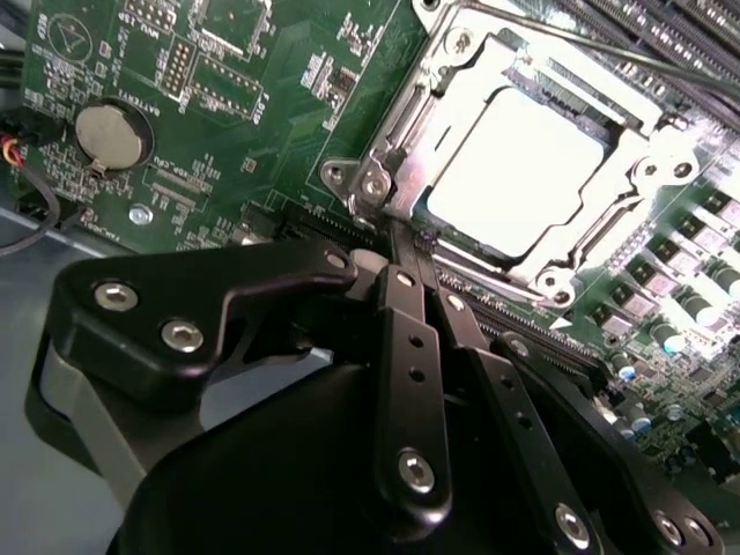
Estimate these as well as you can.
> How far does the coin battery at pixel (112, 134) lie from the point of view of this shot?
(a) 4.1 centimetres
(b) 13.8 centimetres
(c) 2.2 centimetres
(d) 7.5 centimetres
b
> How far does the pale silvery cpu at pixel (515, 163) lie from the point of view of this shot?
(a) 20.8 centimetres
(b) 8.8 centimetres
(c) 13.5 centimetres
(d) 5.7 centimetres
c
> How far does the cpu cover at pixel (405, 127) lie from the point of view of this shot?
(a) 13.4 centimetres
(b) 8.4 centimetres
a
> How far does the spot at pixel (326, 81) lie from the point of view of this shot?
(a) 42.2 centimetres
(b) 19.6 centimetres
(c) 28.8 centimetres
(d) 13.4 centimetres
d
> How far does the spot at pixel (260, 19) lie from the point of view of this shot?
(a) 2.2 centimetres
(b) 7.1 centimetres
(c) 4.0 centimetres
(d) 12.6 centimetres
d
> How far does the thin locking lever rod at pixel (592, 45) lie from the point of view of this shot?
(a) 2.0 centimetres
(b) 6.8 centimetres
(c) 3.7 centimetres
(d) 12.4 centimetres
d
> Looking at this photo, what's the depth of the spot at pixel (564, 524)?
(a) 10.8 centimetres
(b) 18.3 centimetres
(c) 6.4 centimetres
c
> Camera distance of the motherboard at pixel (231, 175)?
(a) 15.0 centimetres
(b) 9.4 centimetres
a
